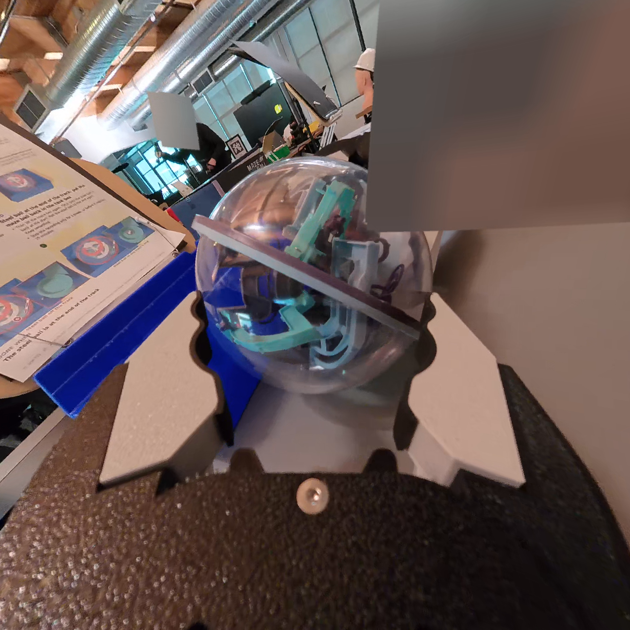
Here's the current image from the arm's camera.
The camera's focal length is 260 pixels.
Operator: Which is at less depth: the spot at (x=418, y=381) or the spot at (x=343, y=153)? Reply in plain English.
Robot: The spot at (x=418, y=381) is nearer.
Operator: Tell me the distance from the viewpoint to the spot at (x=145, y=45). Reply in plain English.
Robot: Somewhere near 4.659 meters.
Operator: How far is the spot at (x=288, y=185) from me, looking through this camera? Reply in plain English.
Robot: About 0.137 meters.
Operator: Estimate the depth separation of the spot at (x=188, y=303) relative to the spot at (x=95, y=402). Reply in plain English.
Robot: 0.043 meters, approximately.
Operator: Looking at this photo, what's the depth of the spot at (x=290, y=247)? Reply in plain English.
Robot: Depth: 0.124 meters.
